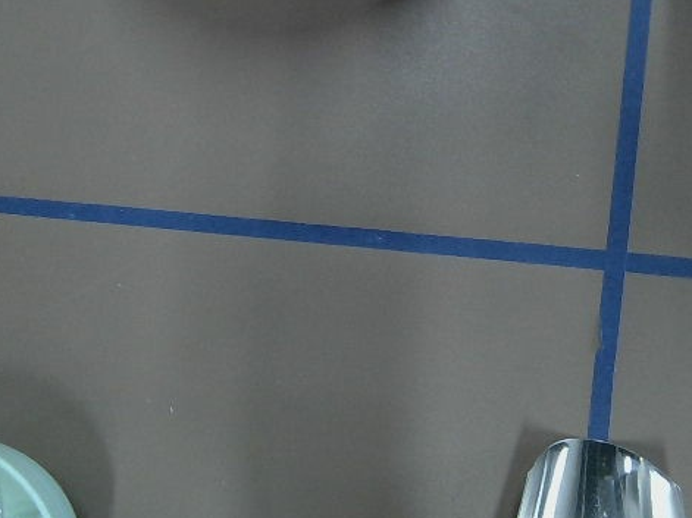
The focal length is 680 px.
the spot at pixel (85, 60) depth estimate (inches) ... 15
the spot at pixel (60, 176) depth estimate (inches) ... 15
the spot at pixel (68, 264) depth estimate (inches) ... 15
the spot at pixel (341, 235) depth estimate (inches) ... 14
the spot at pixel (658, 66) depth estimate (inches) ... 14
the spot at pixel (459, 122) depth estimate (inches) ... 14
